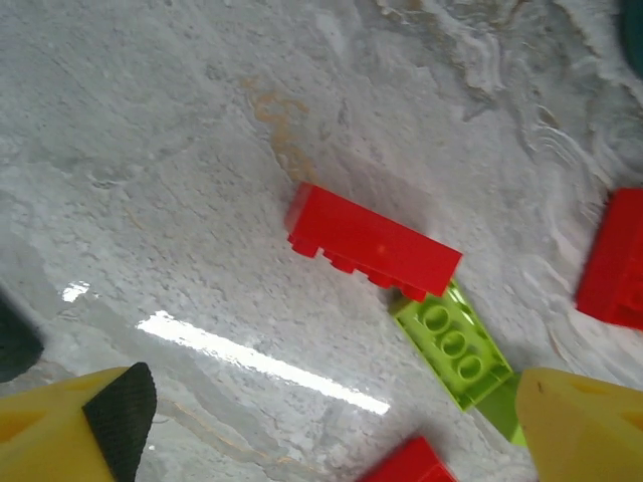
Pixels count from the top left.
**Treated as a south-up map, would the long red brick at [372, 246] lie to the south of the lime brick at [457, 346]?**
Yes

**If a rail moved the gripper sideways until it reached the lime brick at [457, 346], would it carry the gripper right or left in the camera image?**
Right

